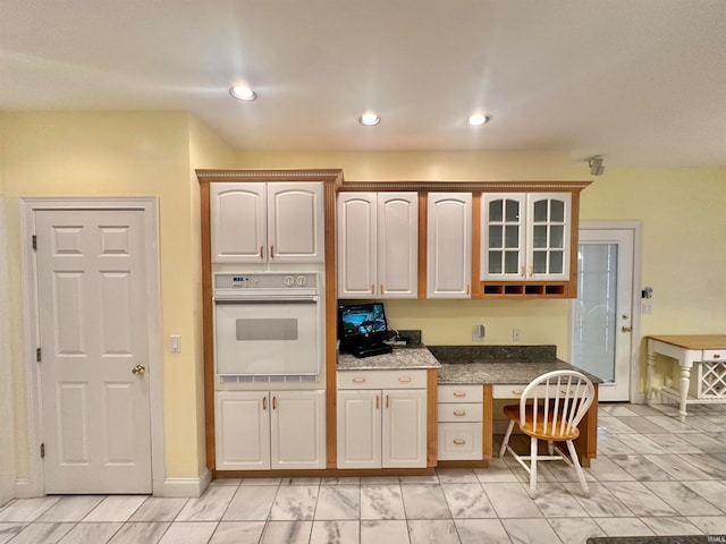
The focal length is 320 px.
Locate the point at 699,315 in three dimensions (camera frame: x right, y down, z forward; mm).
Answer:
(3704, 481, 3529)

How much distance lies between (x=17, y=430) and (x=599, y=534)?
12.6ft

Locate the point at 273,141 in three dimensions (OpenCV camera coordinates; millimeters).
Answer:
(-764, -1124, 2750)

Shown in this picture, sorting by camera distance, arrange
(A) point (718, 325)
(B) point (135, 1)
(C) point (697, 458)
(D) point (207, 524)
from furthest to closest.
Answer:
1. (A) point (718, 325)
2. (C) point (697, 458)
3. (D) point (207, 524)
4. (B) point (135, 1)

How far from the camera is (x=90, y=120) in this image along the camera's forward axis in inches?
85.7

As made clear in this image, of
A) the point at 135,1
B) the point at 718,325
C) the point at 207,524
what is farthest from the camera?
the point at 718,325

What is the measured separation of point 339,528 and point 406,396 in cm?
91

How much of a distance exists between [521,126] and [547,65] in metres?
0.79

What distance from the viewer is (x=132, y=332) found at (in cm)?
222

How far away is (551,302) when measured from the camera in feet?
9.95

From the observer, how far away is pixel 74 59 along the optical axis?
1.65 m

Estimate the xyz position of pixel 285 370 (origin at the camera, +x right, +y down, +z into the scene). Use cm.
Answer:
(-57, 72, 235)

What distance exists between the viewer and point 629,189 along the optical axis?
3443mm

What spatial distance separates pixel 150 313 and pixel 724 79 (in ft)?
12.4

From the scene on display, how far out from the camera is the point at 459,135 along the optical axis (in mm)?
2611

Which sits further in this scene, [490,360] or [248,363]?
[490,360]

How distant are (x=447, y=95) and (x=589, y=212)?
2444 millimetres

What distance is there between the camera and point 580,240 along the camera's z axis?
3.50 meters

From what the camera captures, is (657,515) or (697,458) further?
(697,458)

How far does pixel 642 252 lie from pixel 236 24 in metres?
4.25

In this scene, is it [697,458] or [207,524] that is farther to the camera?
[697,458]

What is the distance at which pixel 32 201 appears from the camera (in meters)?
2.15

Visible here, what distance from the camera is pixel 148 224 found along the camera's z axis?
2189mm
